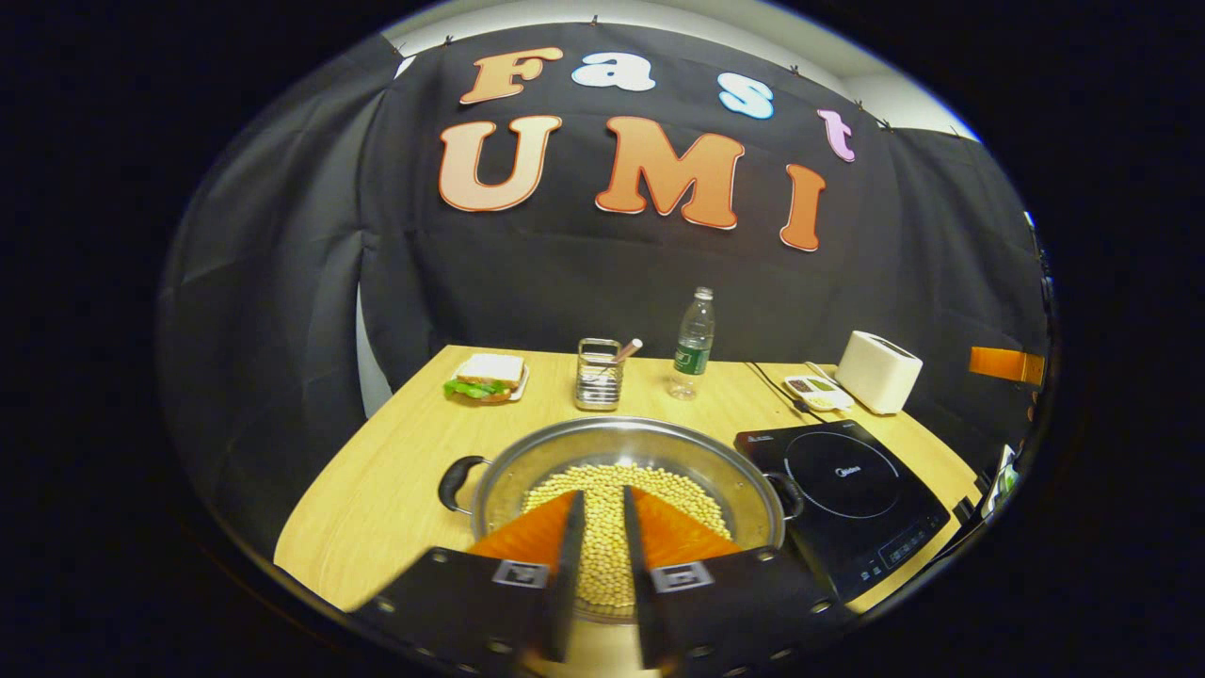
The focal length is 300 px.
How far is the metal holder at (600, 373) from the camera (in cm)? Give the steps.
Actual size ≈ 7.6 cm
Opposite edges: (576, 373), (622, 376)
Size in the image = √((622 − 576)² + (376 − 373)²) = 46 px
Depth = focal length × actual size ÷ size in the image = 300 × 7.6 ÷ 46 = 49.6 cm
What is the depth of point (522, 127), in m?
0.557
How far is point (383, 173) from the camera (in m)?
0.552
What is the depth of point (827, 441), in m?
0.339
